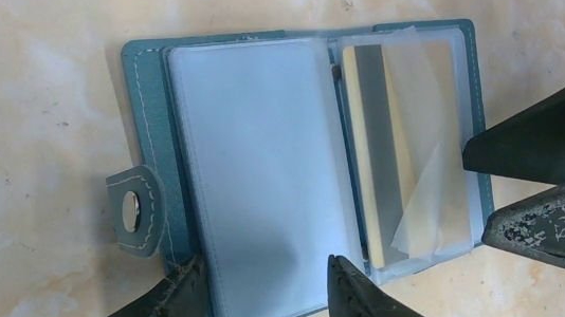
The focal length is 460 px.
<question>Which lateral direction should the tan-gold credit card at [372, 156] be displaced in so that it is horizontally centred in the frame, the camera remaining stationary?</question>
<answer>left</answer>
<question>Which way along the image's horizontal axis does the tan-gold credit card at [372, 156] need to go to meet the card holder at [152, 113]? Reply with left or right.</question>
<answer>left</answer>
